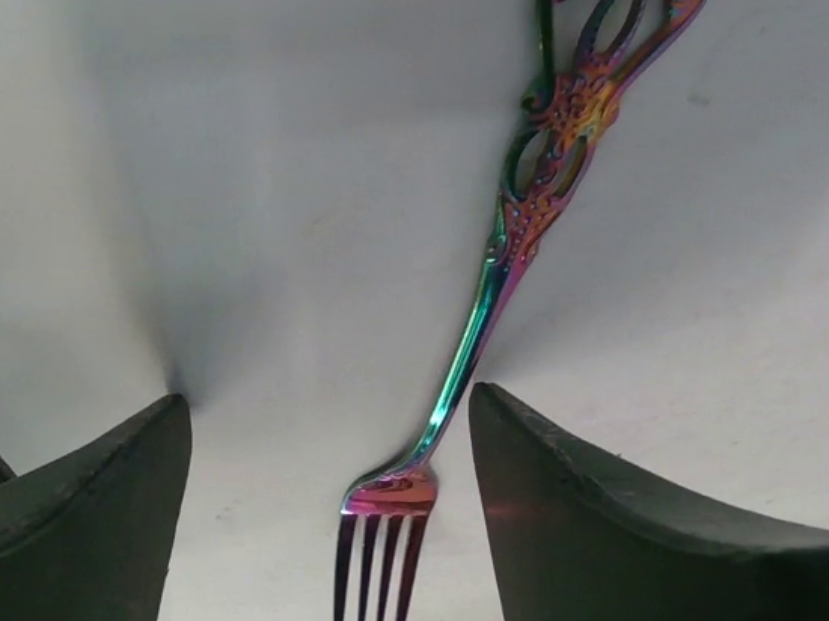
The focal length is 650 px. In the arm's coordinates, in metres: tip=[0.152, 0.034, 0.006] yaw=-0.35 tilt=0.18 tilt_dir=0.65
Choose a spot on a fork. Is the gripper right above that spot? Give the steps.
Fork: pixel (570, 103)
Going straight down, the gripper lands at: (324, 391)
Offset right in the image ≈ 0.041 m
Offset up in the image ≈ 0.069 m
Image right, in the arm's axes = (cos(yaw), sin(yaw)) = (cos(-0.35), sin(-0.35)) = (0.939, -0.343)
Image up, in the arm's axes = (-sin(yaw), cos(yaw)) = (0.343, 0.939)
Move = offset right · image right + offset up · image up = 0.041 · (0.939, -0.343) + 0.069 · (0.343, 0.939) = (0.062, 0.051) m
New position = tip + move = (0.152, 0.034) + (0.062, 0.051) = (0.214, 0.085) m
Distance to move = √(0.062² + 0.051²) = 0.080 m
Lined up (within 0.02 m)? 0.080 ≥ 0.02, so no
